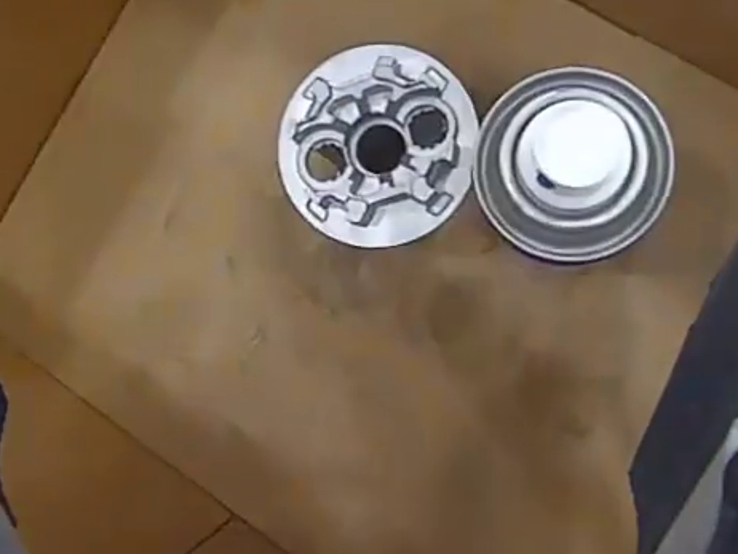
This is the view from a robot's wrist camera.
[request] Can the hand, opened 2 cm, get around the metal hub at [382, 128]? Yes or no?
[reply] no
[request] How far away from the viewer does the metal hub at [382, 128] sit?
[reply] around 21.6 cm
